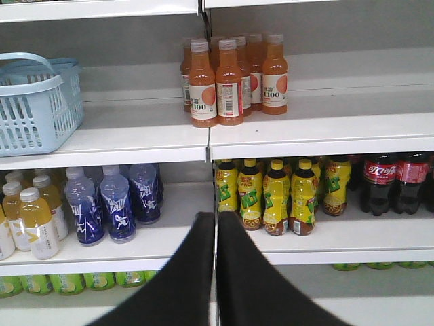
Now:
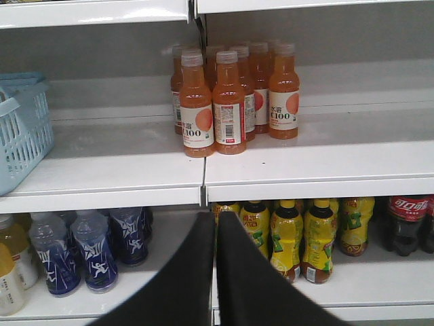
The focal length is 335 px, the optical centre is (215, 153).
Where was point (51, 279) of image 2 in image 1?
[82, 230]
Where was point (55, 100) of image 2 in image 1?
[84, 84]
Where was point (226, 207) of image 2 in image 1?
[226, 171]
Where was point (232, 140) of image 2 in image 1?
[232, 113]
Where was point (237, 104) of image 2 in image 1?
[236, 83]
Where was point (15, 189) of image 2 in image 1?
[59, 149]
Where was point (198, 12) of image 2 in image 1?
[205, 7]
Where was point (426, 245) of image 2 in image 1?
[397, 207]
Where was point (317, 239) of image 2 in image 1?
[301, 195]
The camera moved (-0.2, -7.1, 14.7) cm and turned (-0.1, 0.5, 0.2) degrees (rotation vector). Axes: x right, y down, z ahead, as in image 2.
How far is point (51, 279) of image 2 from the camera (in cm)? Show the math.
In image 1: (82, 230)
Lens distortion: small
Corrected for the turn = (82, 230) rotated by (0.1, -0.5, -0.2) degrees = (79, 230)
Shift in y = 230 − 279 = -49 px
Pixels from centre = 230 − 153 = 77 px
Depth = (focal length × move down − pixels from centre × move ahead) ÷ shift = (335 × (-7.1) − 77 × 14.7) ÷ (-49) = (-2378.5 − 1131.9) ÷ (-49) = -3510.4 ÷ (-49) = 71.6 cm
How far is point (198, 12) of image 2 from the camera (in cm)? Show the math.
In image 1: (205, 7)
Lens distortion: small
Corrected for the turn = (205, 7) rotated by (0.1, -0.5, -0.2) degrees = (202, 6)
Shift in y = 6 − 12 = -6 px, too small to triangulate
Depth ≈ 44.9 cm
